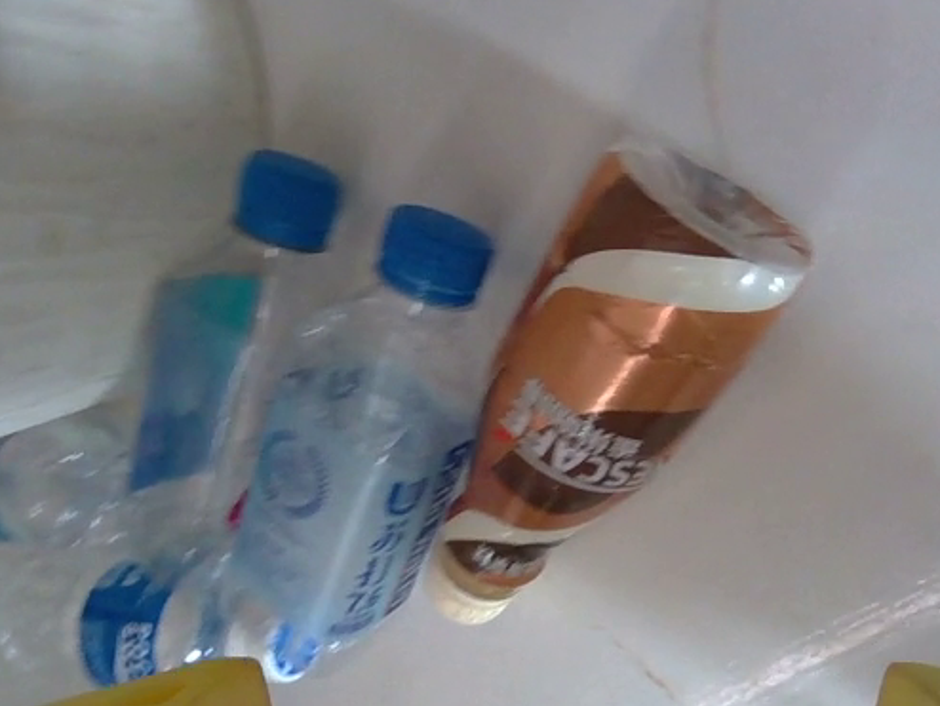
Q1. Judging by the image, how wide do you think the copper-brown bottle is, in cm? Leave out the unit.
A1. 5.2

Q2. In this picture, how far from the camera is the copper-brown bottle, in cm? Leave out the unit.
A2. 17.3

